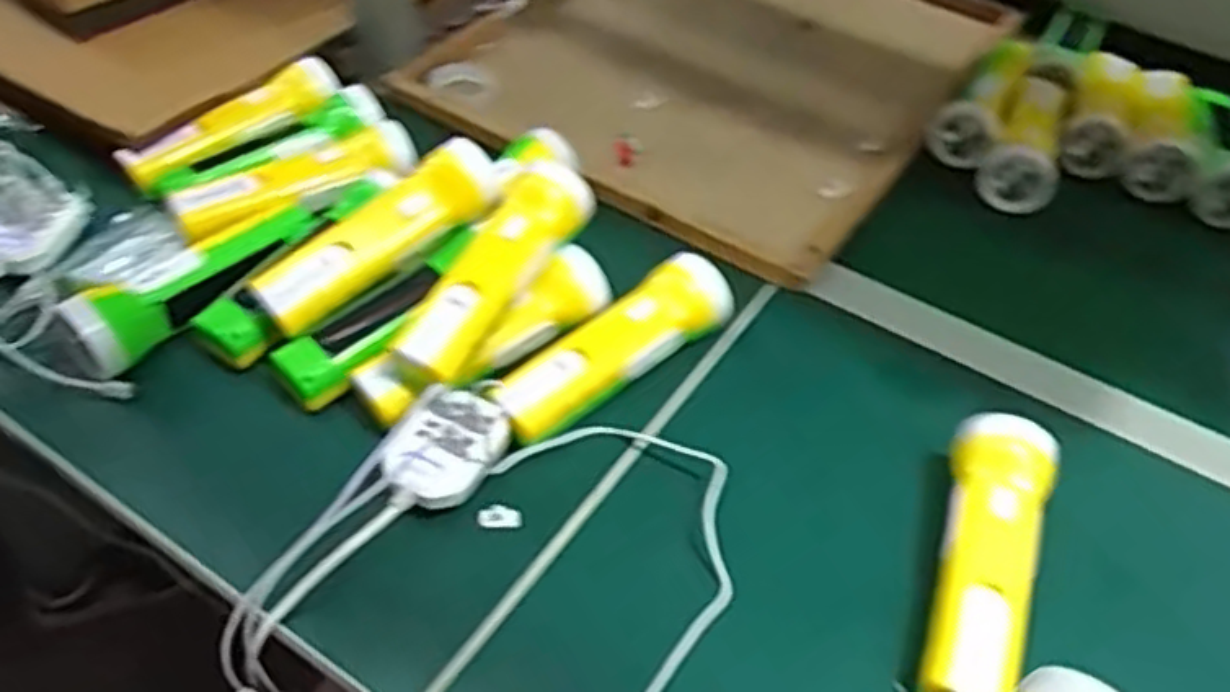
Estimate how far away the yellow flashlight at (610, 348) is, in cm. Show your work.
Edges: (507, 414), (721, 274)
True span ≈ 16.3 cm
Apparent span = √((721 - 507)² + (414 - 274)²) = 256 px
Focal length ≈ 980 px
Depth = focal length · true span / apparent span = 980 · 16.3 / 256 = 62.4 cm
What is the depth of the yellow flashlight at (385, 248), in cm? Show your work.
Edges: (268, 317), (489, 158)
True span ≈ 17.3 cm
Apparent span = √((489 - 268)² + (317 - 158)²) = 272 px
Depth = focal length · true span / apparent span = 980 · 17.3 / 272 = 62.3 cm
